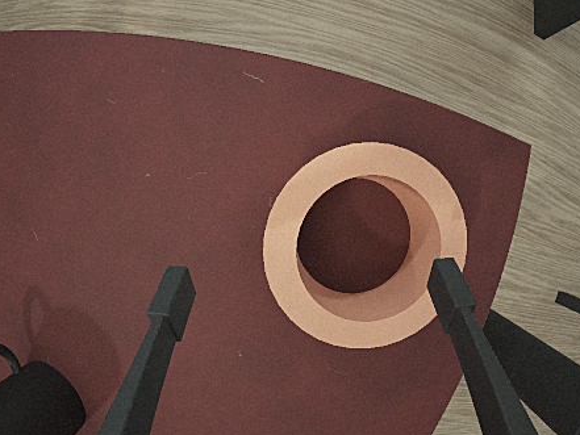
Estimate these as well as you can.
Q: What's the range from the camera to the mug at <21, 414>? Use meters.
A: 0.16 meters
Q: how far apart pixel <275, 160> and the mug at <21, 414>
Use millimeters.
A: 272 millimeters
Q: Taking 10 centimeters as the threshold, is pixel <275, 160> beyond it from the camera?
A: Yes
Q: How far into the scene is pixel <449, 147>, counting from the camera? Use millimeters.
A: 200 millimeters
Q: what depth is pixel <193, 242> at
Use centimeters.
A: 21 centimeters
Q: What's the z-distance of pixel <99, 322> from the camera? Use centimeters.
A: 22 centimeters
